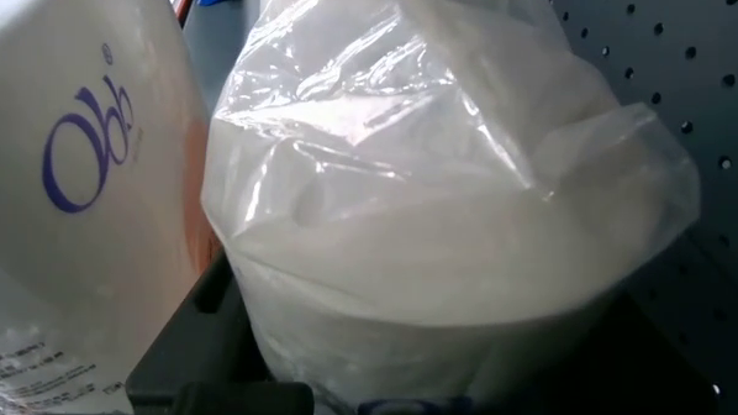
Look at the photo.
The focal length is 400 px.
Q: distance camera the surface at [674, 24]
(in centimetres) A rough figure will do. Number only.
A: 19
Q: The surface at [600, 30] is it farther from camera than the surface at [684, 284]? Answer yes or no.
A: Yes.
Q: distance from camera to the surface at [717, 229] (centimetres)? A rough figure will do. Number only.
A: 17
